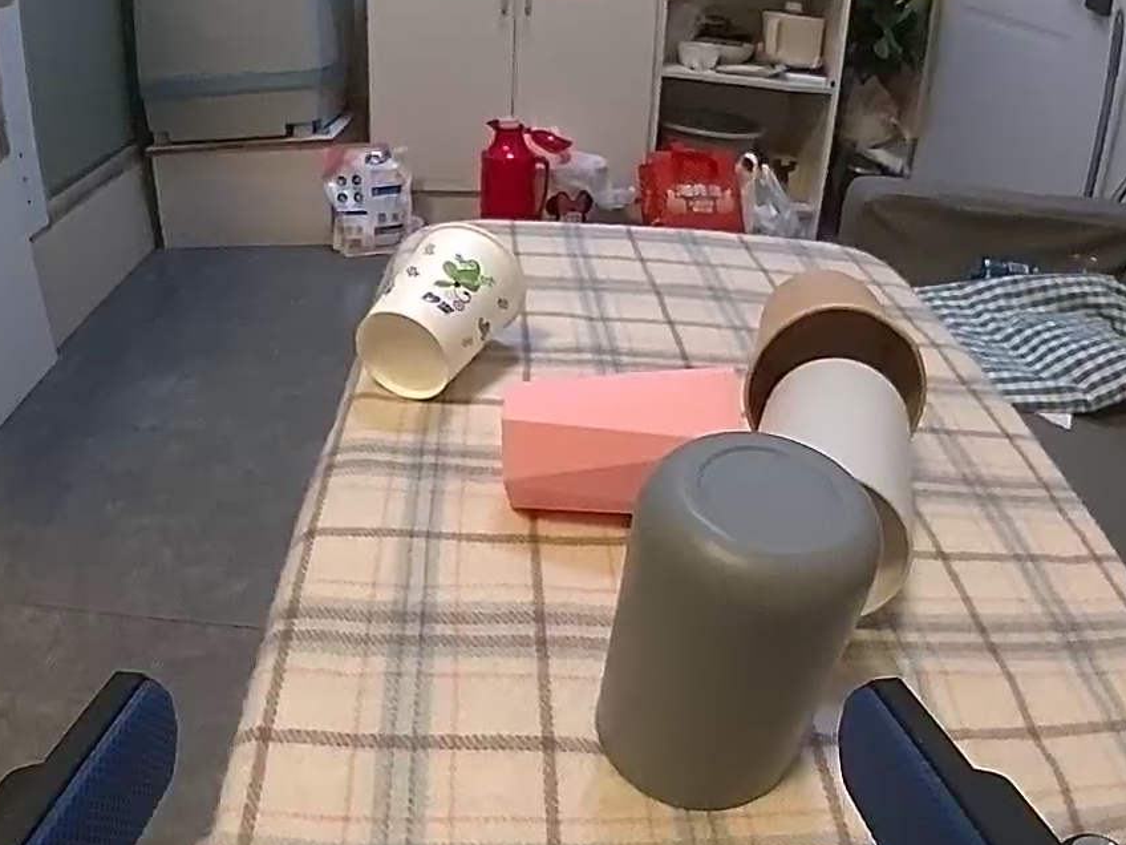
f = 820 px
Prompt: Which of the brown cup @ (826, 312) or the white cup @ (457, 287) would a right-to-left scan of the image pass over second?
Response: the white cup

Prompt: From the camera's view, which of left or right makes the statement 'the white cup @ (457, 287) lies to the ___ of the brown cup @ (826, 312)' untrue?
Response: right

